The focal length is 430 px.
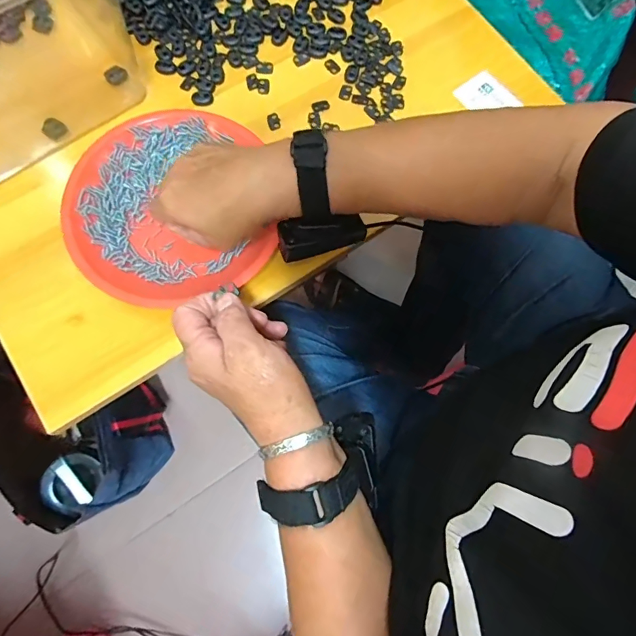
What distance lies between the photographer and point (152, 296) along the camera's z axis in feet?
1.210

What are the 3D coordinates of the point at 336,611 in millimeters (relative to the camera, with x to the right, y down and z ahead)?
(11, 179, 256)

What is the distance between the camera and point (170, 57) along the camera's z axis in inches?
17.88

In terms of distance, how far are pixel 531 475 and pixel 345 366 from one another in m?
0.267

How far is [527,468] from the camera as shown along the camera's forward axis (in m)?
0.225

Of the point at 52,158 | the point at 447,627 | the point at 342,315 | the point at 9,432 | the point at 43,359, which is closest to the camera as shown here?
the point at 447,627

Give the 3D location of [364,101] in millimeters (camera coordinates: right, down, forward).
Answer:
(49, -226, 449)

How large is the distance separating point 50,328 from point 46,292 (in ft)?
0.112

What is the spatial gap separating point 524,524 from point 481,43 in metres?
0.488

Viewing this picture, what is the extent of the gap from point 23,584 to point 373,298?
820 millimetres

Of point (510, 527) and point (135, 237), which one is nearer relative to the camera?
point (510, 527)

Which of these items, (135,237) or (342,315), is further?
(342,315)

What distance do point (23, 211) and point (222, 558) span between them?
701 millimetres

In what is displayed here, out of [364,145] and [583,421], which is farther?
[364,145]

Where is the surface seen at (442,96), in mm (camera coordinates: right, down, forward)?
(133, -236, 458)

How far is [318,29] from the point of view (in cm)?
46.9

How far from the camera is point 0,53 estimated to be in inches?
18.01

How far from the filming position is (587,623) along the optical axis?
0.514ft

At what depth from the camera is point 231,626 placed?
0.753m

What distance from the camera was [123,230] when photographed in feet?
1.313

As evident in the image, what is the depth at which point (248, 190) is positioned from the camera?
308mm

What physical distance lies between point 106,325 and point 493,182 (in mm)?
335

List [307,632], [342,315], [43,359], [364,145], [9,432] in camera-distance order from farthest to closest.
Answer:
[342,315] > [9,432] > [43,359] > [364,145] > [307,632]
